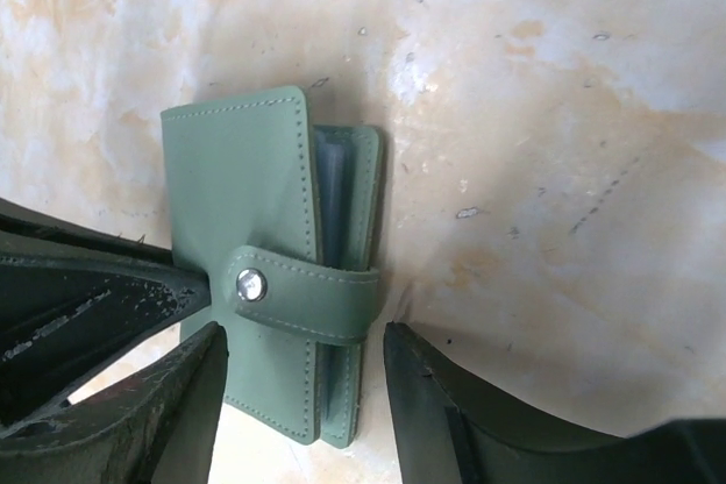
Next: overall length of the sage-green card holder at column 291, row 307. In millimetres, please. Somewhere around 105mm.
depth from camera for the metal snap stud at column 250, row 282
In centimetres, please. That's 14.8cm.
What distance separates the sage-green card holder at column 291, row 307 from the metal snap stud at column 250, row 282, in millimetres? 14mm or so.
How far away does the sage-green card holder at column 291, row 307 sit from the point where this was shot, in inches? Maybe 5.7in.
